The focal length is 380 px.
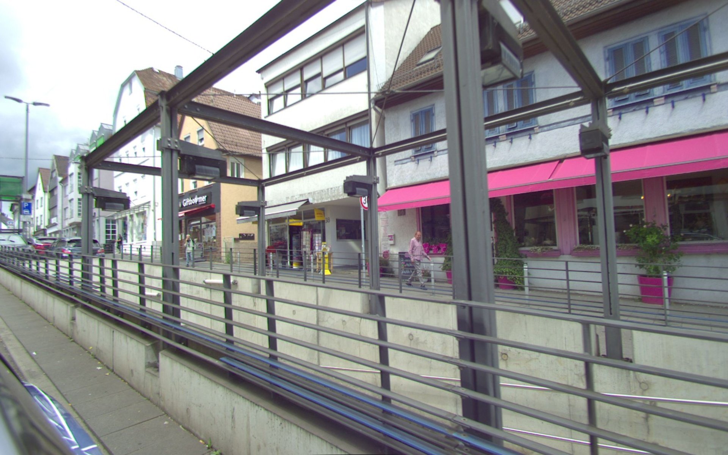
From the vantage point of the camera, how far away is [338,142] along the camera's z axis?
5.15 metres

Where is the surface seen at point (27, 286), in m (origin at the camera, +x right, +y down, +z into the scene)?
(-7.00, 1.24, 8.01)

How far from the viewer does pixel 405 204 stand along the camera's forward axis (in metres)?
12.1

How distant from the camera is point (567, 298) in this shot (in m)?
9.37

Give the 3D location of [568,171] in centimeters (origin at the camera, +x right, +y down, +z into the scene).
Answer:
(513, -129, 922)

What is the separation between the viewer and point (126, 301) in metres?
12.8

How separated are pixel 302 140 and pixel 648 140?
28.9 ft

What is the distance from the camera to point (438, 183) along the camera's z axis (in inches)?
495

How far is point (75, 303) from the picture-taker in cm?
541

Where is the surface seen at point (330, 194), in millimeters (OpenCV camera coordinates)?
(-1116, -1242, 15176)

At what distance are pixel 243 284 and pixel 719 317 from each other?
9157 millimetres

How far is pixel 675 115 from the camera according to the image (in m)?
8.75

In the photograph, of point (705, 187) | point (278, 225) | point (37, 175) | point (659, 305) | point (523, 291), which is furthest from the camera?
point (37, 175)

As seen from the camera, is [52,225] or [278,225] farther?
[52,225]

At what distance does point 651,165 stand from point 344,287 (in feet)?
27.0

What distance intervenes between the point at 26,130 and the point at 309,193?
1546cm

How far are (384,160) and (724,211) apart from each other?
10572 millimetres

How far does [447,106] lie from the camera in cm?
146

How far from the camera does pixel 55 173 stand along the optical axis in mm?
56607

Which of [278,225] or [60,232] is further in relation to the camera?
[60,232]

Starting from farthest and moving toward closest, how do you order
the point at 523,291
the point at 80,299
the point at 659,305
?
the point at 523,291, the point at 659,305, the point at 80,299

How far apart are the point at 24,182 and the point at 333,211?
928 inches
